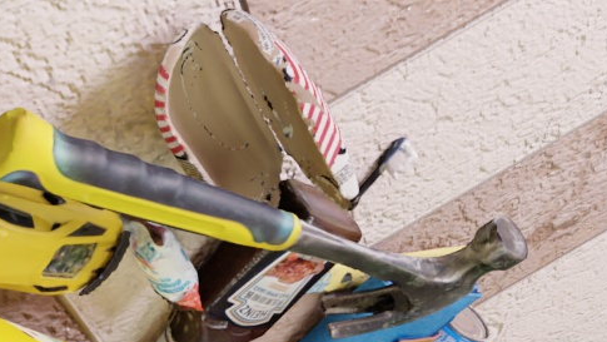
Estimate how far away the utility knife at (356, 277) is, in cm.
84.8
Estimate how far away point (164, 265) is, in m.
0.67
